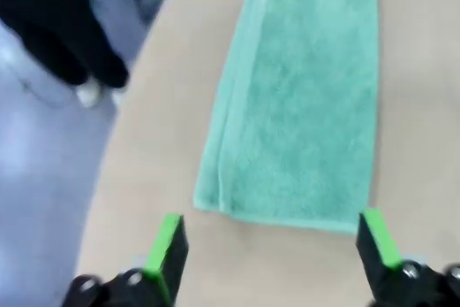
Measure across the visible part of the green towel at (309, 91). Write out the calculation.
Physical size: about 18.0 cm
Endpoints: (220, 81), (376, 100)
Size in pixels = sqrt((376 - 220)^2 + (100 - 81)^2) = 157 px
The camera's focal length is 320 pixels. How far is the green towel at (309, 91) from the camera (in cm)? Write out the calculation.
Distance from the camera = focal length * physical size / size in pixels = 320 * 18.0 / 157 = 36.7 cm
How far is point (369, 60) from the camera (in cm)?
36.6
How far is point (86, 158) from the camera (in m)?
1.28
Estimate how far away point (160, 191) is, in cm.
32.8
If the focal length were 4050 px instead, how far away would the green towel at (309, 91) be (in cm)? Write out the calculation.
Distance from the camera = focal length * physical size / size in pixels = 4050 * 18.0 / 157 = 464.3 cm
